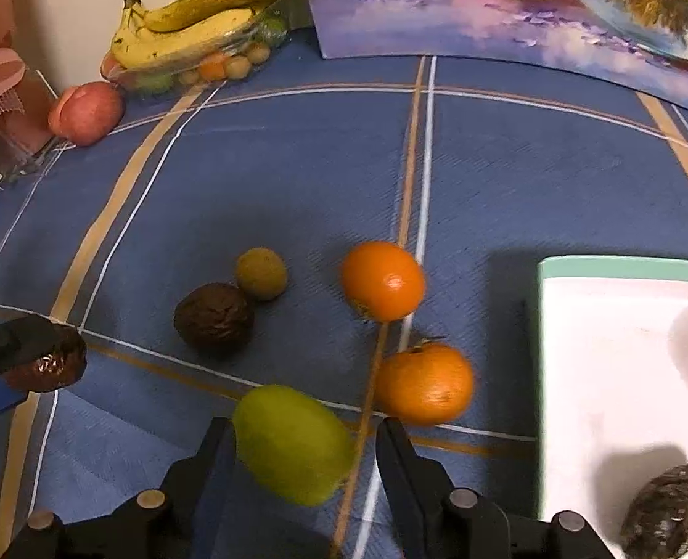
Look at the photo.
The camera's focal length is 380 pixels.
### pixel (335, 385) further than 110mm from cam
Yes.

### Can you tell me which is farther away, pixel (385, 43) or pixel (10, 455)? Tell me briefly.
Pixel (385, 43) is more distant.

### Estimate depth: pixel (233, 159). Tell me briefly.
Roughly 250mm from the viewpoint.

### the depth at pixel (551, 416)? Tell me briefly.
131mm.

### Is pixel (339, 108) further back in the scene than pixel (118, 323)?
Yes.

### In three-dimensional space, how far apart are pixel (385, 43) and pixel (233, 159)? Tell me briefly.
~175mm

